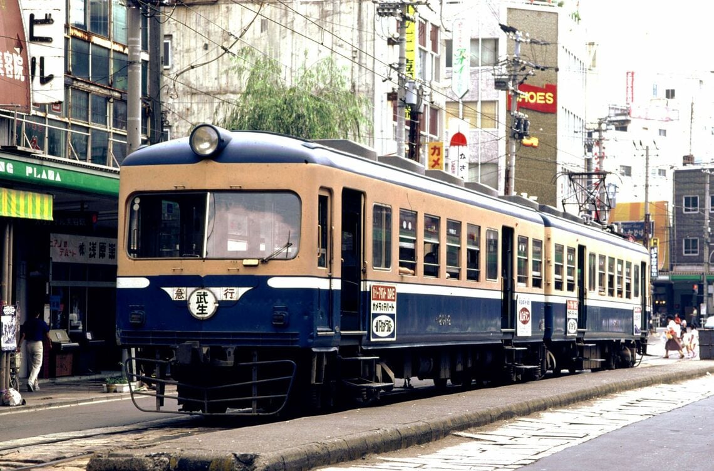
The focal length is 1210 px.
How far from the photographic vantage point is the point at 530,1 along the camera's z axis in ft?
239

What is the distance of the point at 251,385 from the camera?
44.4 ft

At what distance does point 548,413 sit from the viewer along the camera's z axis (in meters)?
15.8

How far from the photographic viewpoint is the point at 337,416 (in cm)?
1305

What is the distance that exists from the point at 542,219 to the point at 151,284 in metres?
11.0

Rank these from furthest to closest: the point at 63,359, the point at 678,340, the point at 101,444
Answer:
1. the point at 678,340
2. the point at 63,359
3. the point at 101,444

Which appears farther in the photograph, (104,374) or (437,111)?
(437,111)

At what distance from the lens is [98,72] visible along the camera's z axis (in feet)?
92.0

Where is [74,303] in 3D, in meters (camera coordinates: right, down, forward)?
(-6.11, 1.47, 26.22)

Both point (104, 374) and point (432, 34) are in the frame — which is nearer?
point (104, 374)

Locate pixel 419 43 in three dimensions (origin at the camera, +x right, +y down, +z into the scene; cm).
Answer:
(228, -697, 4406)

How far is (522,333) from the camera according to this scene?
2139 centimetres

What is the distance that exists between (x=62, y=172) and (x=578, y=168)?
58.4 meters

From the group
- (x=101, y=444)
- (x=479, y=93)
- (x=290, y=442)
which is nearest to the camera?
(x=290, y=442)

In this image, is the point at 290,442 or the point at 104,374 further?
the point at 104,374

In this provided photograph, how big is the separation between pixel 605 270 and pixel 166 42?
22020mm

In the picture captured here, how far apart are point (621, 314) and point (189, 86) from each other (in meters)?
20.2

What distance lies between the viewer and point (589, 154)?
7844 cm

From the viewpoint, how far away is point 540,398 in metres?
16.2

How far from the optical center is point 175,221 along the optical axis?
45.3ft

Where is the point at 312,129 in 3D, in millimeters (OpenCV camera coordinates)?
(-1288, -3078, 35406)

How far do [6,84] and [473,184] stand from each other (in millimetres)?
7989

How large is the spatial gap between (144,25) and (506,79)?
1735cm
